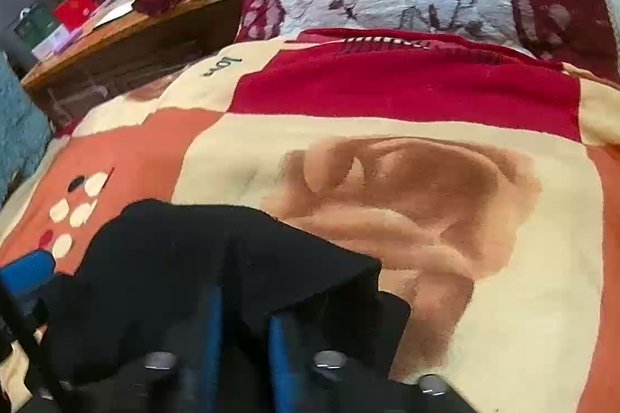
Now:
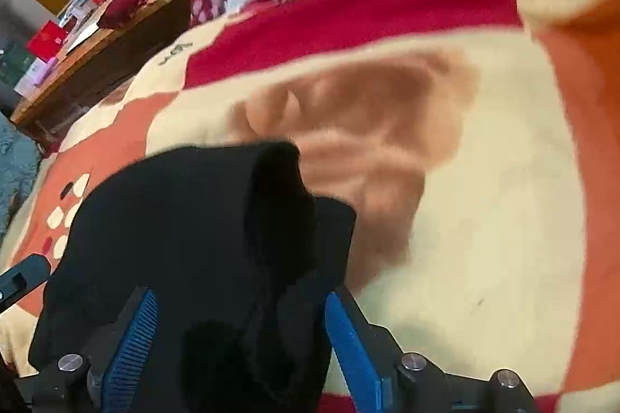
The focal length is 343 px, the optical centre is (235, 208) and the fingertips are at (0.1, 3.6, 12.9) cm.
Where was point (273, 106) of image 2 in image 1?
[334, 166]
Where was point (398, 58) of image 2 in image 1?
[470, 152]
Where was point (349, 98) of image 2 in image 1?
[415, 182]
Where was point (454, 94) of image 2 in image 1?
[514, 204]
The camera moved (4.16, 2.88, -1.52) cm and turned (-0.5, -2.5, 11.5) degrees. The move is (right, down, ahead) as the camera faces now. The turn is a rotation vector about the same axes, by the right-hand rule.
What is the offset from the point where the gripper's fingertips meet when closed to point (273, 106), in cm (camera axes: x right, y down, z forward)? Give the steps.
Match in image 1: (334, 166)
Lens distortion: small
Without the rotation = (334, 166) rotated by (0.5, 2.5, -11.5) degrees = (340, 142)
Parallax in x = 340 - 273 = 67 px
Pixels from centre = 340 - 235 = 105 px
Depth = (focal length * move right - pixels from centre * move ahead) / parallax = (343 * 4.16 - 105 * (-1.52)) / 67 = (1426.88 - (-159.6)) / 67 = 1586.48 / 67 = 23.7 cm
Right of the camera ≈ 2.7 cm
Down from the camera ≈ -7.4 cm
Offset = (right, down, depth) - fingertips = (2.7, -7.4, 23.7) - (0.1, 3.6, 12.9) = (2.6, -11.0, 10.8) cm
Between the fingers? no
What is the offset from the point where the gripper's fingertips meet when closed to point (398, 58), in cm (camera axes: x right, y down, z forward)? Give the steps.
Match in image 1: (470, 152)
Lens distortion: too large to triangulate
Depth ≈ 18.6 cm
Right of the camera ≈ 10.4 cm
Down from the camera ≈ -9.6 cm
Offset = (right, down, depth) - fingertips = (10.4, -9.6, 18.6) - (0.1, 3.6, 12.9) = (10.3, -13.2, 5.7) cm
Between the fingers? no
